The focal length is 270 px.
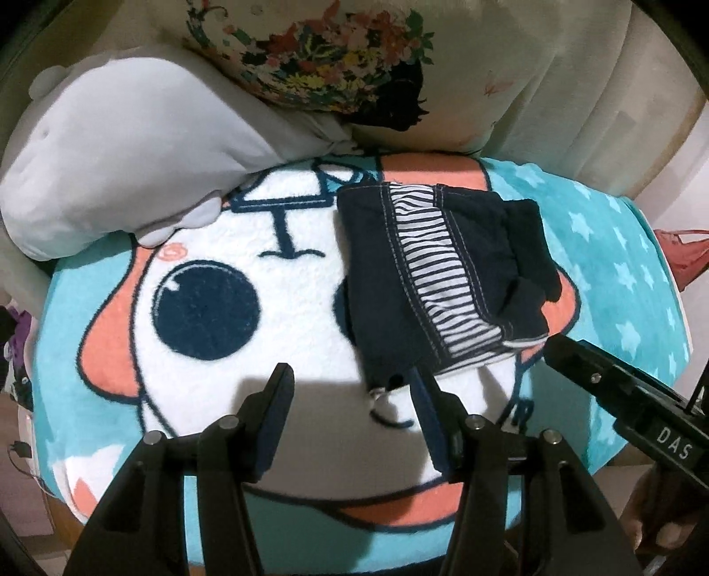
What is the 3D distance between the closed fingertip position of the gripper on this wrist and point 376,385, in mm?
38

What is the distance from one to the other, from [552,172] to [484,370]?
0.394 metres

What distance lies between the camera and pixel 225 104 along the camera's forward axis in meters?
0.163

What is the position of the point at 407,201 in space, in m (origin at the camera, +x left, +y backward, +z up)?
(-0.040, -0.188, 0.070)

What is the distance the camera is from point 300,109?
0.211 metres

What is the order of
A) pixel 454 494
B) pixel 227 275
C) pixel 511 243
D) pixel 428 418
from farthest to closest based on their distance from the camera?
pixel 227 275 → pixel 511 243 → pixel 454 494 → pixel 428 418

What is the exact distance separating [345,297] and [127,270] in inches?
8.63

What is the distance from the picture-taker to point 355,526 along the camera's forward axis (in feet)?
0.449

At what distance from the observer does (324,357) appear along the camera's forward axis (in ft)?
0.608

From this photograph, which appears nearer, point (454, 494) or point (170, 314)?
point (454, 494)

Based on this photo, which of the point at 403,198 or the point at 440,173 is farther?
the point at 440,173

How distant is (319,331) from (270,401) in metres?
0.107

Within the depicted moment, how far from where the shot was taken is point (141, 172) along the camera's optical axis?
5.94 inches

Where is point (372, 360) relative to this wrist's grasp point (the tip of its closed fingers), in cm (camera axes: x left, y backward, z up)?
(-1.2, -3.2, -0.3)

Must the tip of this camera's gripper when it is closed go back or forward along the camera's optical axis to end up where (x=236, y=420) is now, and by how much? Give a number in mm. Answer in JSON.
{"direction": "back", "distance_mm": 56}

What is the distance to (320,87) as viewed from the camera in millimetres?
170

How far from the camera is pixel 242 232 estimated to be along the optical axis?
0.224 meters

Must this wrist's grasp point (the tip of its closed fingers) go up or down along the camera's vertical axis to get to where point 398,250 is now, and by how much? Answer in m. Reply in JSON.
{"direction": "up", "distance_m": 0.066}

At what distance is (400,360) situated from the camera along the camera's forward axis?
15.5cm

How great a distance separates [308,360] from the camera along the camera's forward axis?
0.604 ft

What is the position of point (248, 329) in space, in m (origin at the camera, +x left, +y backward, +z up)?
(0.077, -0.190, -0.023)

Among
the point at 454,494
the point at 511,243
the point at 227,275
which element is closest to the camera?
the point at 454,494

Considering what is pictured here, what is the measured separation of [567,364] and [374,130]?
0.868ft

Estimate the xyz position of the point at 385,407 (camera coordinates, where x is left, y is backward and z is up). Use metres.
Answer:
(-0.022, -0.172, -0.074)

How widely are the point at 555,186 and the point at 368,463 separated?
423mm

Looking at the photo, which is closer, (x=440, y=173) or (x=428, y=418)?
(x=428, y=418)

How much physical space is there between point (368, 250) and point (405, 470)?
0.501 ft
